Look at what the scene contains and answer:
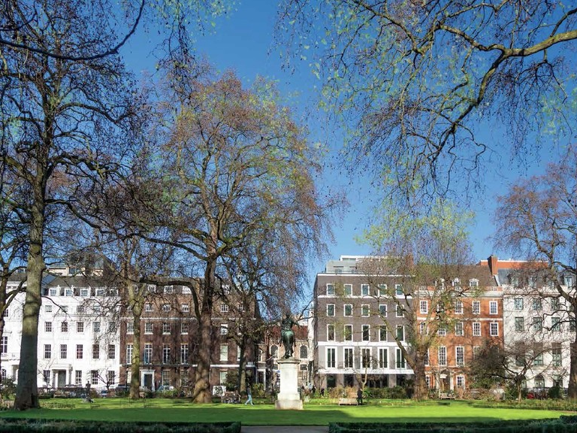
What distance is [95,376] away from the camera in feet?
248

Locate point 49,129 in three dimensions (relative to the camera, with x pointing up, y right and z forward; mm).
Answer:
(1502, -4138, 12654)

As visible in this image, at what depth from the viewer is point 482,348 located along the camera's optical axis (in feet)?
193

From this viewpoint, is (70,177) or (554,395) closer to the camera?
(70,177)

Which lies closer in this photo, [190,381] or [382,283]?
[382,283]

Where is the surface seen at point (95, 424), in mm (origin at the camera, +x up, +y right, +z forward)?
(-4295, -3996, 15080)

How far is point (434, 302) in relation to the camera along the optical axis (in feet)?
154

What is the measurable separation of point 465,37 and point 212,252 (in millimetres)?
21635

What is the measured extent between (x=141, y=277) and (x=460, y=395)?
31016 mm

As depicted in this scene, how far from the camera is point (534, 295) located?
132ft

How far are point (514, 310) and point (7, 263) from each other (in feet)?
168

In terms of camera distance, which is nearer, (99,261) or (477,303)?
(99,261)

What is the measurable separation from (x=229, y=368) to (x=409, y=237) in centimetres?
6168

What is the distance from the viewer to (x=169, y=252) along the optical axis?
90.8 ft

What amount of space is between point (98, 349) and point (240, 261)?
161 feet

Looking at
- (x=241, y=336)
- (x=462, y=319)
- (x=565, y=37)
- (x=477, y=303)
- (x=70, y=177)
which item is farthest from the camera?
(x=477, y=303)

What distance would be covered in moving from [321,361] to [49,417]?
186 feet

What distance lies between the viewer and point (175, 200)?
28.5m

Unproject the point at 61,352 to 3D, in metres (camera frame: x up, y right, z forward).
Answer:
(-14.16, -23.57, 75.84)

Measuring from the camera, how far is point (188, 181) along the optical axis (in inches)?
1209

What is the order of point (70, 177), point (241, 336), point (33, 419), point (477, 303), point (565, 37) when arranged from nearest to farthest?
point (565, 37), point (33, 419), point (70, 177), point (241, 336), point (477, 303)

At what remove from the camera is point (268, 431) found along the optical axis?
696 inches

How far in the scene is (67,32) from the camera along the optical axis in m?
10.6
